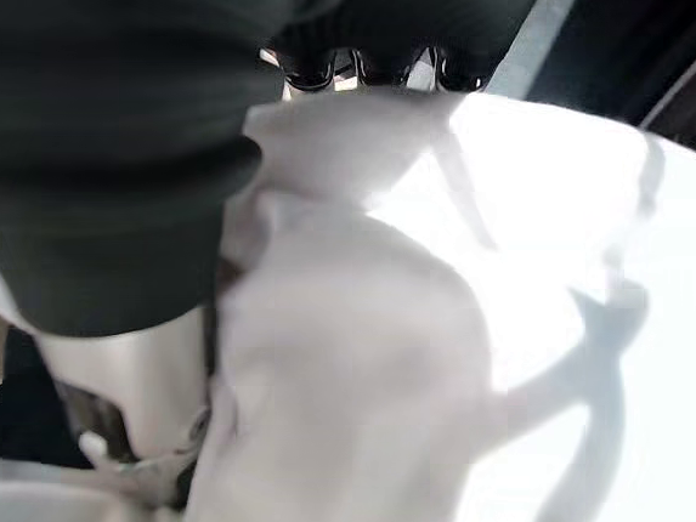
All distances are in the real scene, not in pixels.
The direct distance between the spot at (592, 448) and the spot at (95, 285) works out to 10.9 cm.
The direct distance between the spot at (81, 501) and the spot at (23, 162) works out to 7.8 cm.
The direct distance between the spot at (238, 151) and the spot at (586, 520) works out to 10.4 cm.
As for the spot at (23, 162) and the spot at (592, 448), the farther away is the spot at (592, 448).
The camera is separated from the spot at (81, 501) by 8.3 cm.
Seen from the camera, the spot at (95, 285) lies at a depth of 6.1 cm.
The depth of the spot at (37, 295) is 6.1 cm.
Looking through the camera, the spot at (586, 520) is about 8.4 cm away.
